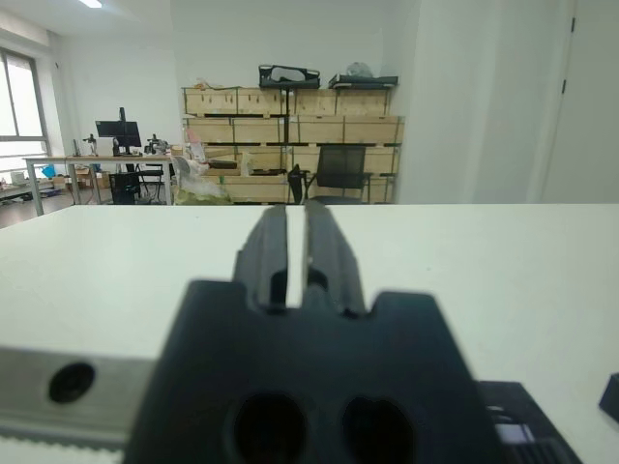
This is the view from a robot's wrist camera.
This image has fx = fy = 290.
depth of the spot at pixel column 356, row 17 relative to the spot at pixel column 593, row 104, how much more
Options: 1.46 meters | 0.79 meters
0.79 meters
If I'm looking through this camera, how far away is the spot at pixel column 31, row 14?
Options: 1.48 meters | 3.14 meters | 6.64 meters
3.14 meters
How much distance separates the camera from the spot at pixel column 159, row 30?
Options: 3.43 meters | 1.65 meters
3.43 meters
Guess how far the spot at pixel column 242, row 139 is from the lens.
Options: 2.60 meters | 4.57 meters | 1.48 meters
2.60 meters
